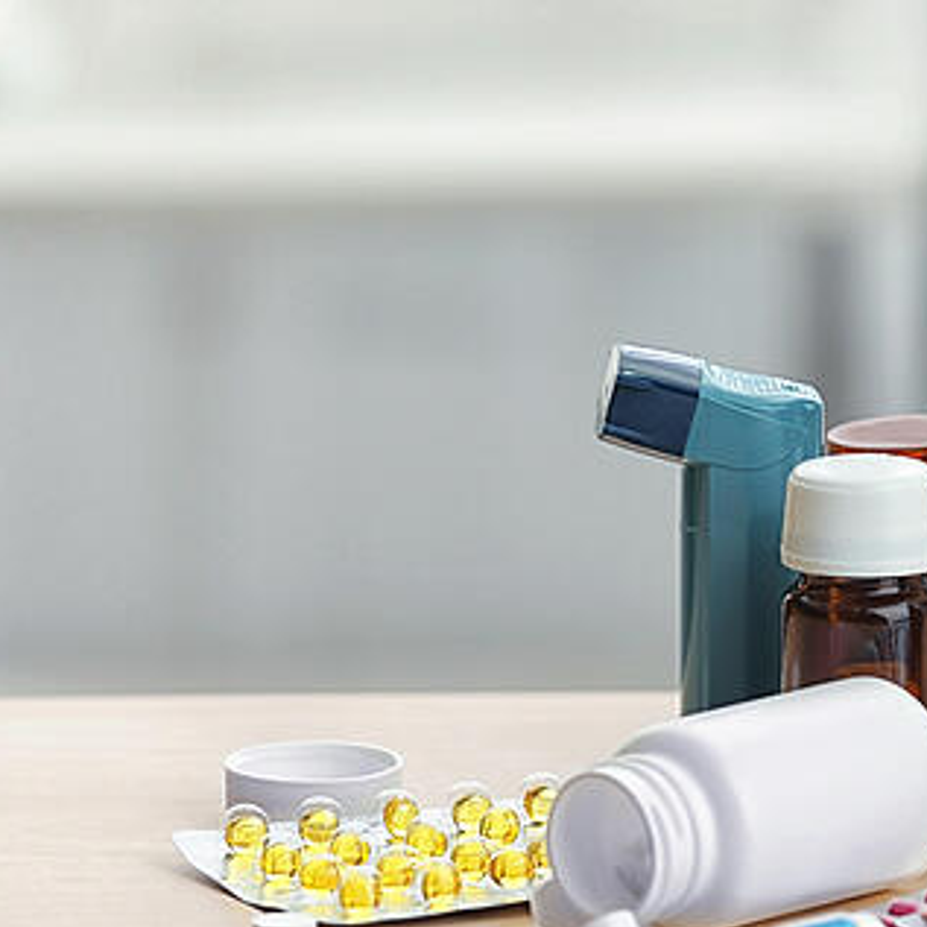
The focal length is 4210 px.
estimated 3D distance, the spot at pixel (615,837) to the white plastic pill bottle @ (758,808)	31 mm
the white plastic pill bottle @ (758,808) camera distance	772 mm
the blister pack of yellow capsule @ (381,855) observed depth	822 mm
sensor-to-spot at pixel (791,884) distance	781 mm
